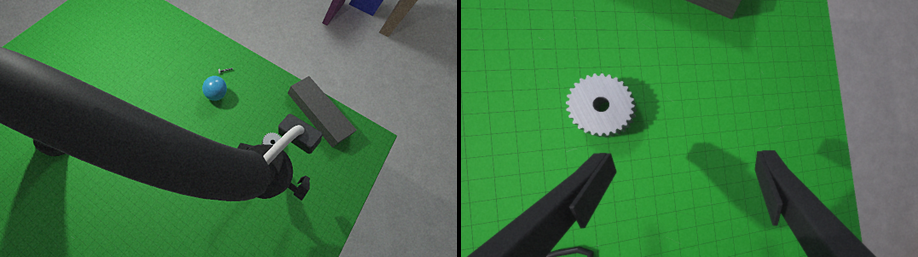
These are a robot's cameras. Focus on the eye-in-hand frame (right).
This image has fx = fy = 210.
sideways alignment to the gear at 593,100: 0.07 m left
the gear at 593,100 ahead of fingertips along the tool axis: 0.05 m
